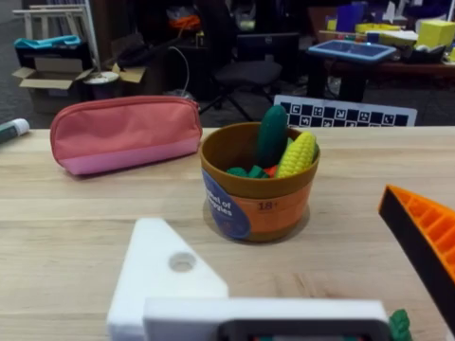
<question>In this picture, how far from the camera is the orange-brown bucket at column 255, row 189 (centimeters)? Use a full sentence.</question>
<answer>The depth of the orange-brown bucket at column 255, row 189 is 35.6 cm.</answer>
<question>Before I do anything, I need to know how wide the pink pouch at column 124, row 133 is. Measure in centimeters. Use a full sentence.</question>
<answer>For the pink pouch at column 124, row 133, the width is 10.9 cm.</answer>
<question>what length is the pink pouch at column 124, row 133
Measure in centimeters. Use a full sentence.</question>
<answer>The longest visible dimension of the pink pouch at column 124, row 133 is 23.4 cm.</answer>
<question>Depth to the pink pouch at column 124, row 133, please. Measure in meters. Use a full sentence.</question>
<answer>Seen from the camera, the pink pouch at column 124, row 133 lies at a depth of 0.543 m.</answer>
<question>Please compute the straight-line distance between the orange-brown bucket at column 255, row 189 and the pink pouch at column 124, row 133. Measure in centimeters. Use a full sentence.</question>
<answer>The real-world distance between the orange-brown bucket at column 255, row 189 and the pink pouch at column 124, row 133 is approximately 27.8 cm.</answer>
